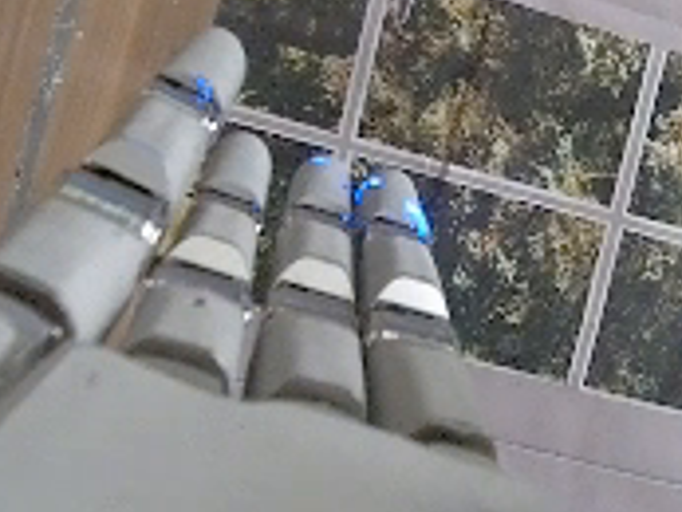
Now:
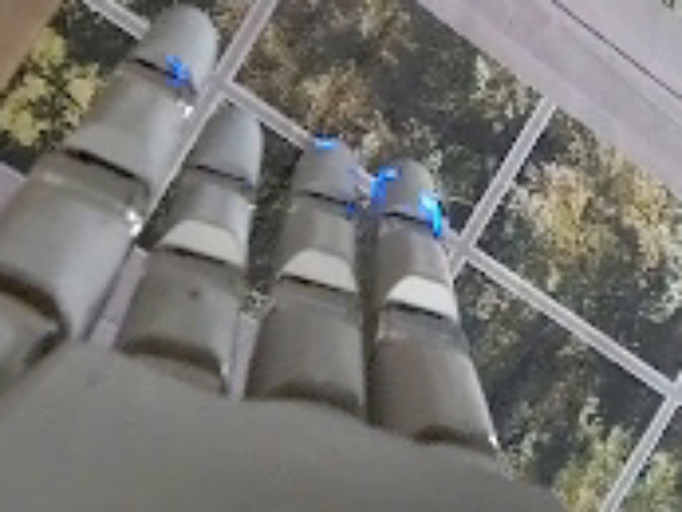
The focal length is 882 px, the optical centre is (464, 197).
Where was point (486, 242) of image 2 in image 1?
[637, 204]
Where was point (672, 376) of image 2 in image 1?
out of view
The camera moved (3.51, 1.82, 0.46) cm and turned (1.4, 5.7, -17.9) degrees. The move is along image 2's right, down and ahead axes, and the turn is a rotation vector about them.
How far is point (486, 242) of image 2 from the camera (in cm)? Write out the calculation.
In image 1: (637, 204)
Lens distortion: small
With the camera's turn undone = (637, 204) rotated by (-1.4, -5.7, 17.9) degrees = (535, 264)
Parallax in x = 535 - 486 = 49 px
Pixels from centre = 535 - 464 = 71 px
Depth = (focal length * move right - pixels from centre * move ahead) / parallax = (882 * 3.51 - 71 * 0.46) / 49 = (3095.82 - 32.66) / 49 = 3063.16 / 49 = 62.5 cm
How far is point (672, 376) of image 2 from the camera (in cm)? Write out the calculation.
In image 1: out of view, so can't triangulate
Depth ≈ 65.6 cm
